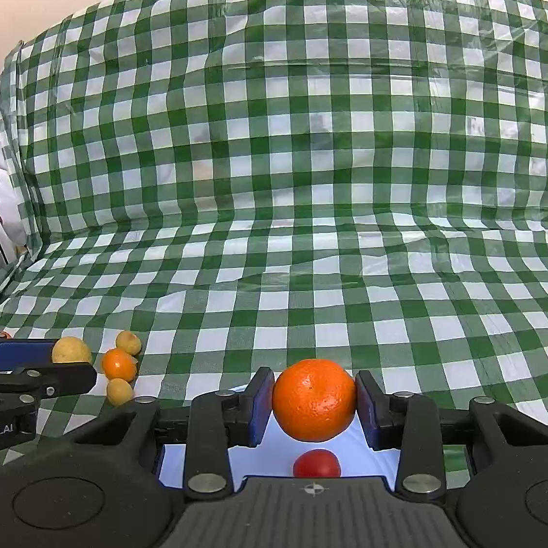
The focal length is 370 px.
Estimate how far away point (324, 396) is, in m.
0.128
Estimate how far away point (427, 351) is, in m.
0.354
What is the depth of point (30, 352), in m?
0.167
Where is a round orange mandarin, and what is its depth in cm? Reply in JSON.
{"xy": [314, 400], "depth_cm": 12.7}
